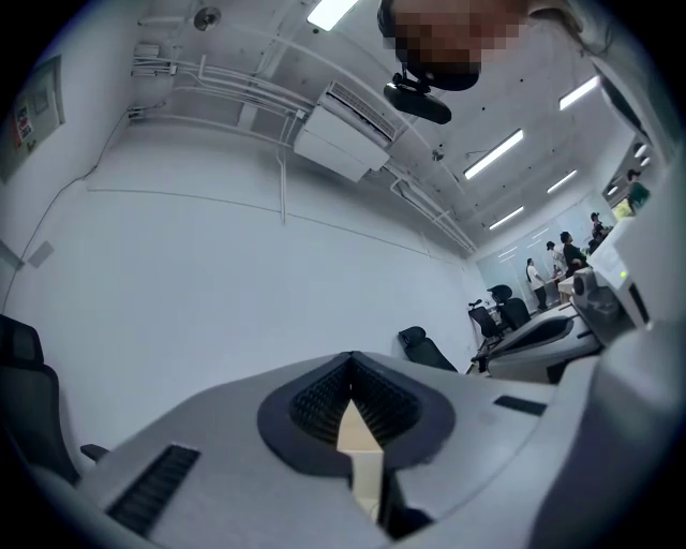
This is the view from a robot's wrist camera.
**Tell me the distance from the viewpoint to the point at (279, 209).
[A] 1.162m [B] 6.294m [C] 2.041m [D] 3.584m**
[A] 1.162m

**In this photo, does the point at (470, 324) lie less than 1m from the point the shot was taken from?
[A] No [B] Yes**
[A] No

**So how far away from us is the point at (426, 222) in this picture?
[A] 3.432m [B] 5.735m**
[A] 3.432m

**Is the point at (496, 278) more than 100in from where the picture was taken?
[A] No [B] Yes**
[B] Yes

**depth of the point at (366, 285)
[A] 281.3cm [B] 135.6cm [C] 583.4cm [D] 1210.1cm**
[B] 135.6cm

